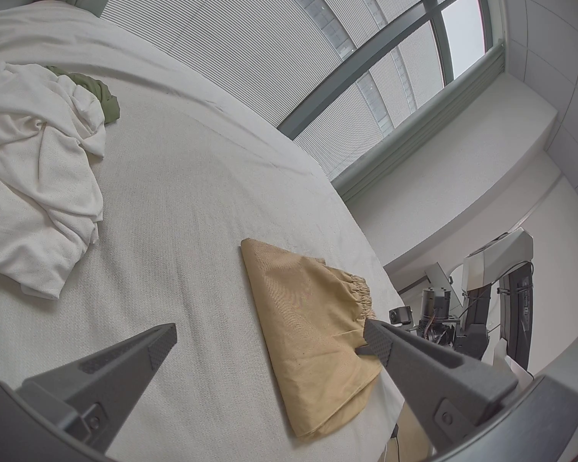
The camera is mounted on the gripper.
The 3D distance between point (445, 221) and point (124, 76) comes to 2.29 meters.
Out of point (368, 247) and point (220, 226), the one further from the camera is point (368, 247).
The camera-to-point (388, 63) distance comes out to 1.05 meters.
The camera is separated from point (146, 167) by 0.22 meters.
